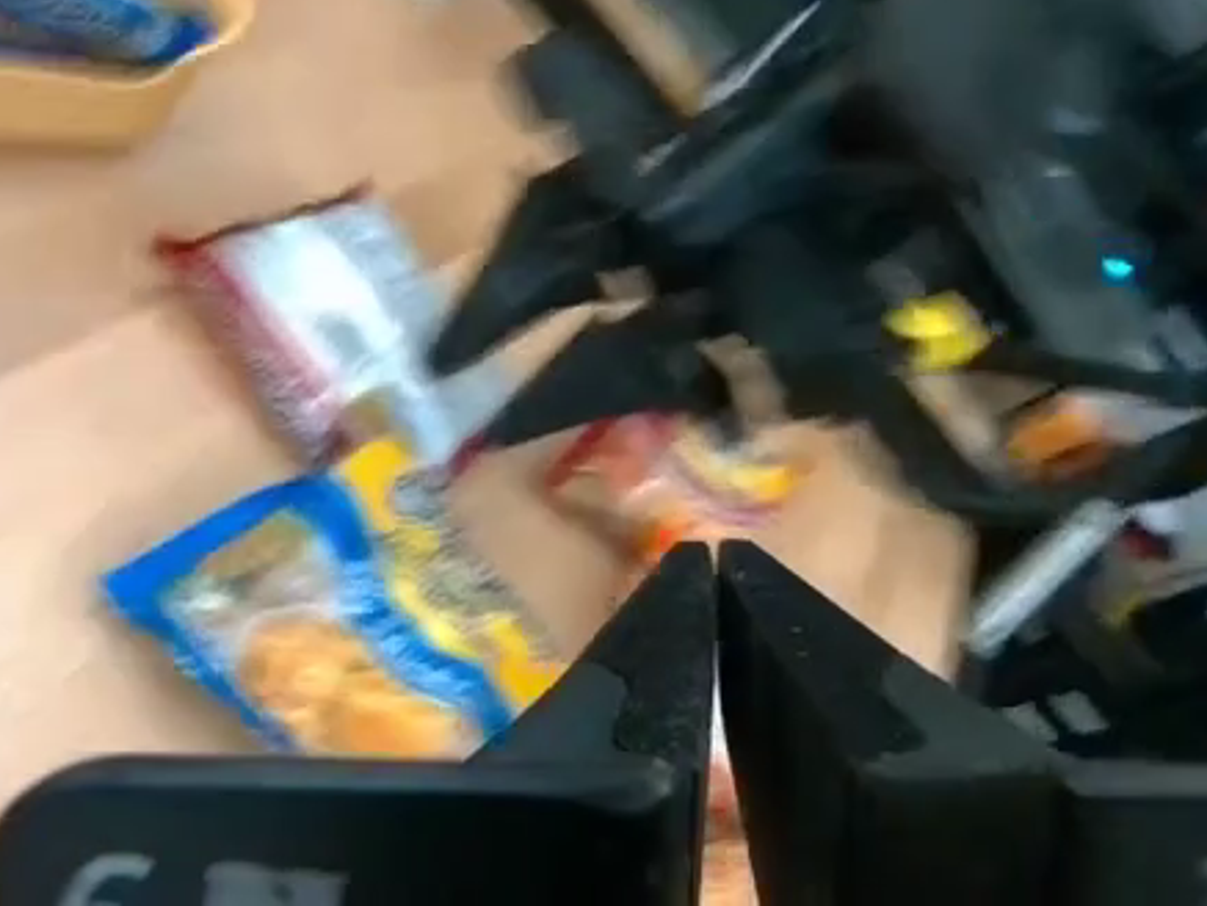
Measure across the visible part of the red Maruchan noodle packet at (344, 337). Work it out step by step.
True size ≈ 12.5 cm
Edges: (265, 219), (432, 466)
Size in pixels = √((432 - 265)² + (466 - 219)²) = 298 px
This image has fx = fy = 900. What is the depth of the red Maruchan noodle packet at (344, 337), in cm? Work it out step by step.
Distance = focal length · true size / size in pixels = 900 · 12.5 / 298 = 37.8 cm
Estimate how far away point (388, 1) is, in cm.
56.7
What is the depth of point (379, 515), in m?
0.336
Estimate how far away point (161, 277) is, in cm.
36.4
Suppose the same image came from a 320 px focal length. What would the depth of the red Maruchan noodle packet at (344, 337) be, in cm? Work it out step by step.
Distance = focal length · true size / size in pixels = 320 · 12.5 / 298 = 13.4 cm
